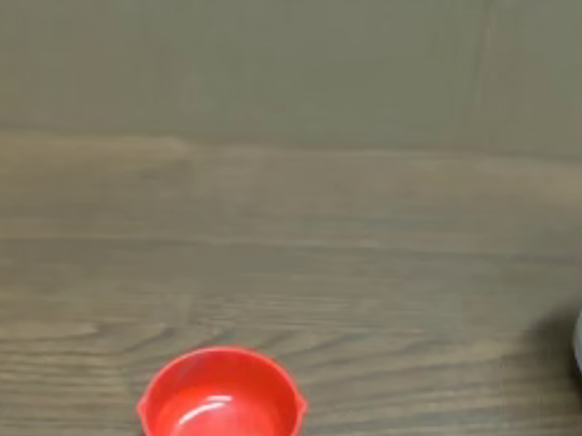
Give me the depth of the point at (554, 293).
about 17.9 in
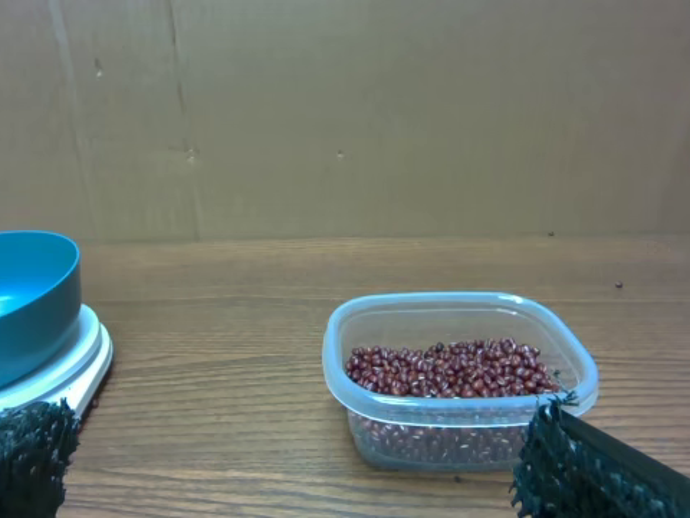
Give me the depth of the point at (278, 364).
about 15.5 in
